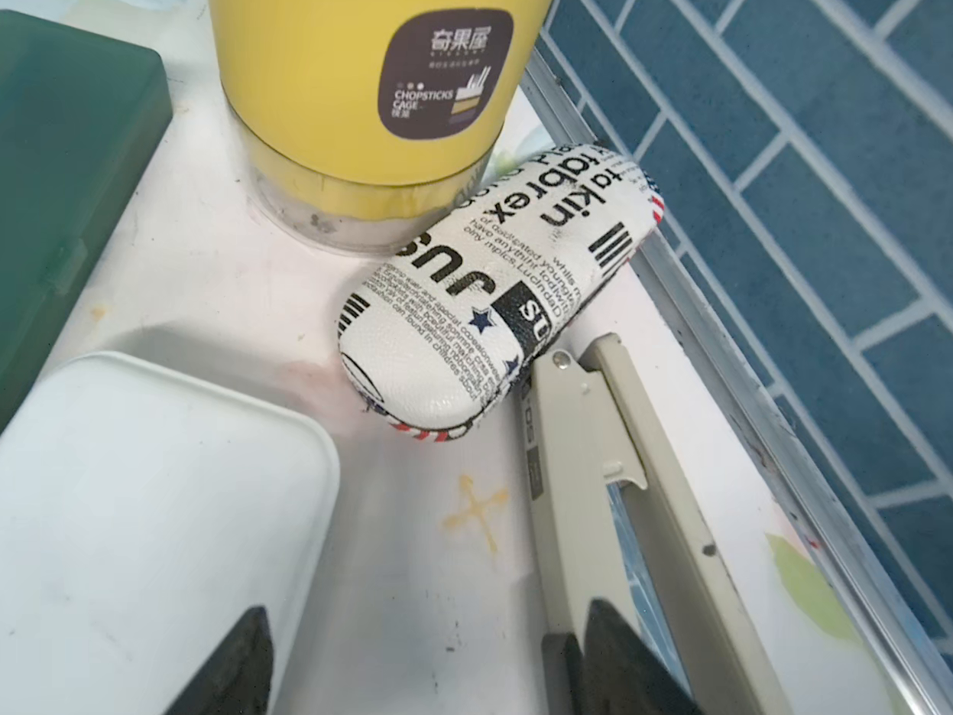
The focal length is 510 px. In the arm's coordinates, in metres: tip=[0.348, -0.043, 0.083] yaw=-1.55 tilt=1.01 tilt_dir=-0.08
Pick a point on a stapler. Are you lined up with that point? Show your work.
Stapler: at (650, 492)
Where the gripper would land if lowered vertically: (375, 638)
Error right in the picture ≈ 0.085 m
Error up in the picture ≈ 0.039 m
Picture right, in the arm's axes = (cos(yaw), sin(yaw)) = (cos(-1.55), sin(-1.55)) = (0.021, -1.000)
Picture up, in the arm's axes = (-sin(yaw), cos(yaw)) = (1.000, 0.021)
Move = error right × picture right + error up × picture up = 0.085 × (0.021, -1.000) + 0.039 × (1.000, 0.021) = (0.041, -0.084) m
Target = tip + move = (0.348, -0.043) + (0.041, -0.084) = (0.389, -0.127) m
Distance to move = √(0.041² + (-0.084)²) = 0.093 m
Lined up (within 0.02 m)? 0.093 ≥ 0.02, so no
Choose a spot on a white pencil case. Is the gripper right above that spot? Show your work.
White pencil case: at (70, 530)
Where the gripper would land if lowered vertically: (375, 638)
Error right in the picture ≈ -0.082 m
Error up in the picture ≈ 0.020 m
Picture right, in the arm's axes = (cos(yaw), sin(yaw)) = (cos(-1.55), sin(-1.55)) = (0.021, -1.000)
Picture up, in the arm's axes = (-sin(yaw), cos(yaw)) = (1.000, 0.021)
Move = error right × picture right + error up × picture up = -0.082 × (0.021, -1.000) + 0.020 × (1.000, 0.021) = (0.018, 0.082) m
Target = tip + move = (0.348, -0.043) + (0.018, 0.082) = (0.366, 0.039) m
Distance to move = √(0.018² + 0.082²) = 0.084 m
Lined up (within 0.02 m)? 0.084 ≥ 0.02, so no
